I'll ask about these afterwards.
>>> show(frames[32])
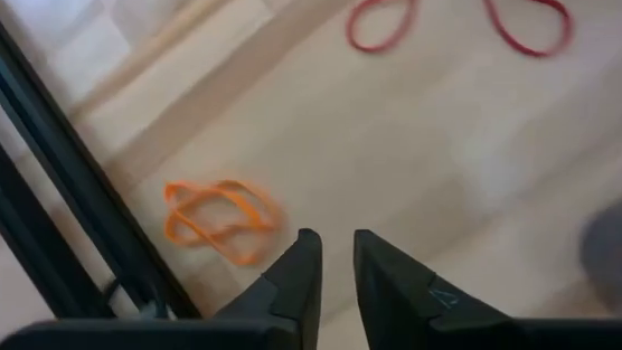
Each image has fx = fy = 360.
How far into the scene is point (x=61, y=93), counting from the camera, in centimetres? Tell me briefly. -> Close to 24.1 centimetres.
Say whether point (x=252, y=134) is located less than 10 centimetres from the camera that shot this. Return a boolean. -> False
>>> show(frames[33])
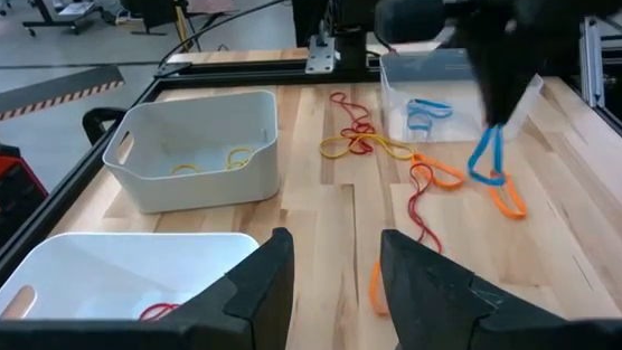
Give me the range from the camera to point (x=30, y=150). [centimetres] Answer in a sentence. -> Point (x=30, y=150) sits about 215.2 centimetres away.
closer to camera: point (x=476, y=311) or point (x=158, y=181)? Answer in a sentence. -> The closer one is point (x=476, y=311).
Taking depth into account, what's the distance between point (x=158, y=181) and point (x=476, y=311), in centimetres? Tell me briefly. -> ~39.2 centimetres
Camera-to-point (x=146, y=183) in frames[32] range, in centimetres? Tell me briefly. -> About 23.4 centimetres from the camera.
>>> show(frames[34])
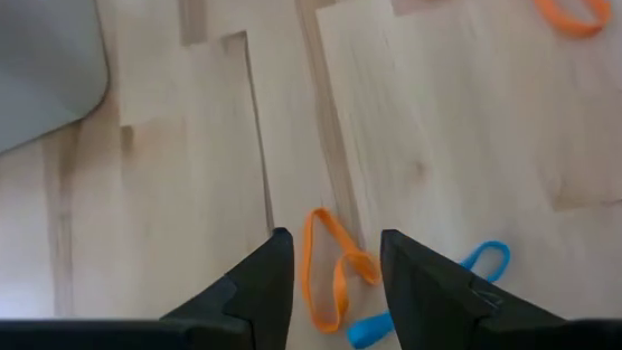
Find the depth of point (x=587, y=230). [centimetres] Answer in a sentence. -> I'd say 16.2 centimetres.
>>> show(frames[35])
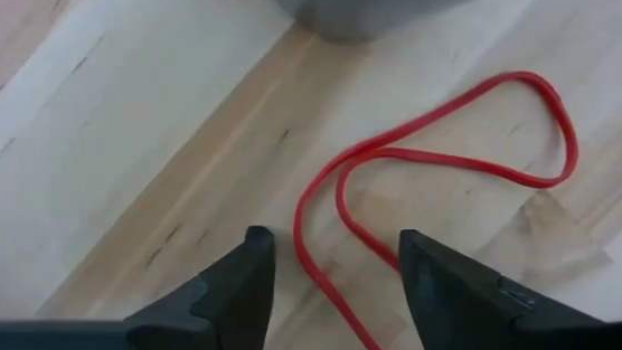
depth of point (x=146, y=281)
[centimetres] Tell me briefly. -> Somewhere near 10.0 centimetres.
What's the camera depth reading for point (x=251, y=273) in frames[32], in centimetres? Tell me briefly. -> Roughly 22.5 centimetres.
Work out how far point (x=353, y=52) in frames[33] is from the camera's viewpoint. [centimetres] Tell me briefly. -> Maybe 64.5 centimetres.
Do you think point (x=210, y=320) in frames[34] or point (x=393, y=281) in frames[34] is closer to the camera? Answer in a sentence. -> Point (x=210, y=320) in frames[34] is in front.
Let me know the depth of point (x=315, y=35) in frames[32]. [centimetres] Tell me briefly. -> Roughly 21.2 centimetres from the viewpoint.
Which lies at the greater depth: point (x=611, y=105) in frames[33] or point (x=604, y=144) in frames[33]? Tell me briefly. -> Point (x=611, y=105) in frames[33].
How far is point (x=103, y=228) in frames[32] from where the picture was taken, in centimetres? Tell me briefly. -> About 21.8 centimetres.
